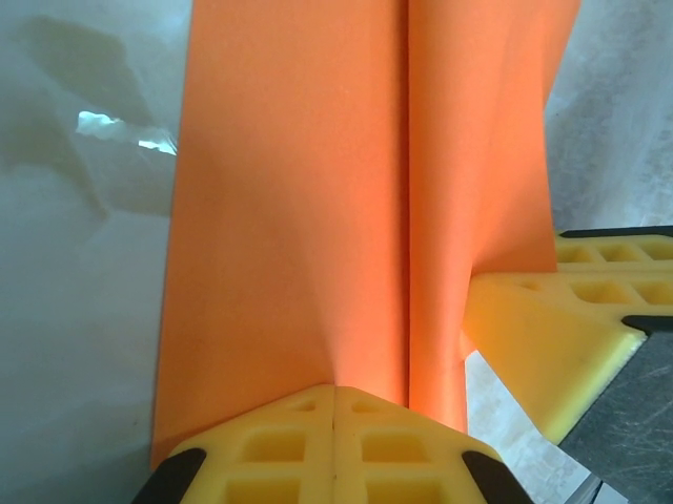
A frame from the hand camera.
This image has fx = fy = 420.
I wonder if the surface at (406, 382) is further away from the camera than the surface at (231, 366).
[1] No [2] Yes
[2]
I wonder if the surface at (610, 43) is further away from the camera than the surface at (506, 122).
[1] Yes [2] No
[1]
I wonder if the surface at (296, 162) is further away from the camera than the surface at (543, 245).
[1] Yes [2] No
[2]
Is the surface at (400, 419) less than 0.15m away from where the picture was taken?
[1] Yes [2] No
[1]
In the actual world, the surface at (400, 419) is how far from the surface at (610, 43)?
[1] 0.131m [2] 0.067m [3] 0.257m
[1]
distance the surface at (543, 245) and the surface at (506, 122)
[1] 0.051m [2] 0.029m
[2]
